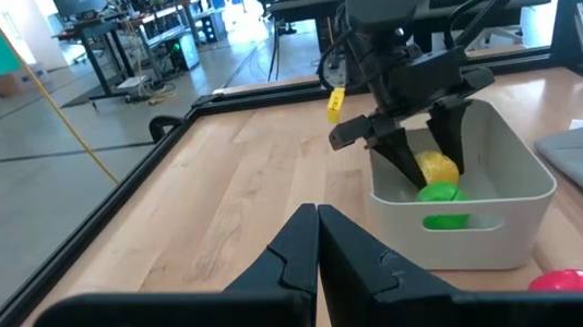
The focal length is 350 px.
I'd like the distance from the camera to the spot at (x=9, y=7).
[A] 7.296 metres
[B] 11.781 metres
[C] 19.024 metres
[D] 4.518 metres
D
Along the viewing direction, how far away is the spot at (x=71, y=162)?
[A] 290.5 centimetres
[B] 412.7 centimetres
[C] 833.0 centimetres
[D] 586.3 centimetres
A
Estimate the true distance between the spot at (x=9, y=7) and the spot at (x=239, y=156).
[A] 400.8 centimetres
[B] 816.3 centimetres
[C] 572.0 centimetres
C
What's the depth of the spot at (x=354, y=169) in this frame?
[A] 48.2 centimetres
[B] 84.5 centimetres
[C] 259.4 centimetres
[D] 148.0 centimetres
A
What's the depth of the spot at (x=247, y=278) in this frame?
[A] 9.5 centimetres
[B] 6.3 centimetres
B
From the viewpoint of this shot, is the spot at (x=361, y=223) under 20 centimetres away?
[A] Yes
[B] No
B
